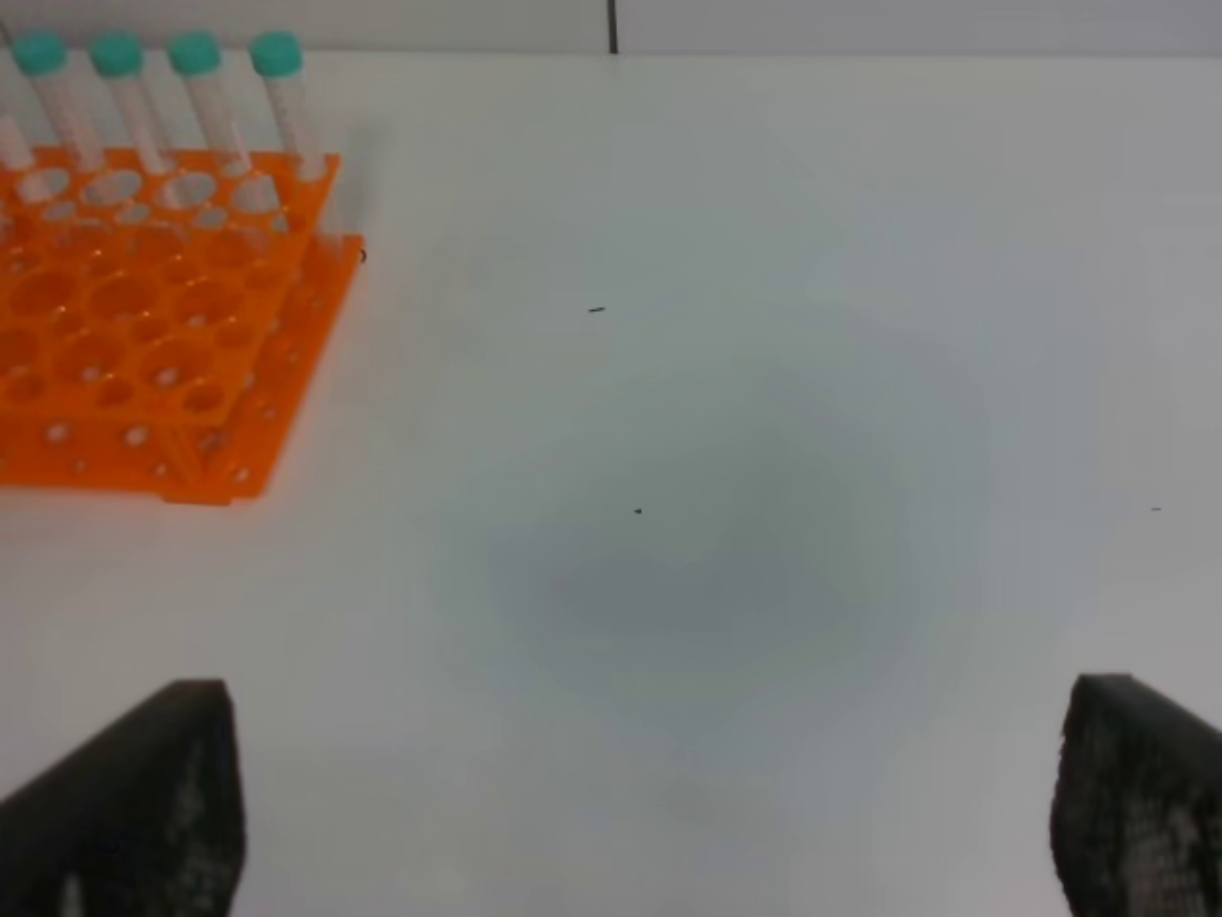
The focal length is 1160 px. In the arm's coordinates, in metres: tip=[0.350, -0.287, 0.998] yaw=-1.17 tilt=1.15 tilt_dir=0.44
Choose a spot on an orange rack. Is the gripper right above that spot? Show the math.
Orange rack: pixel (163, 329)
Spot straight below the gripper: below the picture
Gap right in the picture ≈ -0.191 m
Gap up in the picture ≈ 0.305 m
Picture right, in the arm's axes = (cos(yaw), sin(yaw)) = (cos(-1.17), sin(-1.17)) = (0.390, -0.921)
Picture up, in the arm's axes = (-sin(yaw), cos(yaw)) = (0.921, 0.390)
Move = gap right × picture right + gap up × picture up = -0.191 × (0.390, -0.921) + 0.305 × (0.921, 0.390) = (0.206, 0.295) m
New position = tip + move = (0.350, -0.287) + (0.206, 0.295) = (0.556, 0.008) m
Distance to move = √(0.206² + 0.295²) = 0.360 m
Lined up (within 0.02 m)? 0.360 ≥ 0.02, so no
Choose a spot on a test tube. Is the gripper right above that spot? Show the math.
Test tube: pixel (273, 52)
Spot straight below the gripper: below the picture
Gap right in the picture ≈ -0.142 m
Gap up in the picture ≈ 0.390 m
Picture right, in the arm's axes = (cos(yaw), sin(yaw)) = (cos(-1.17), sin(-1.17)) = (0.390, -0.921)
Picture up, in the arm's axes = (-sin(yaw), cos(yaw)) = (0.921, 0.390)
Move = gap right × picture right + gap up × picture up = -0.142 × (0.390, -0.921) + 0.390 × (0.921, 0.390) = (0.304, 0.283) m
New position = tip + move = (0.350, -0.287) + (0.304, 0.283) = (0.654, -0.004) m
Distance to move = √(0.304² + 0.283²) = 0.415 m
Lined up (within 0.02 m)? 0.415 ≥ 0.02, so no
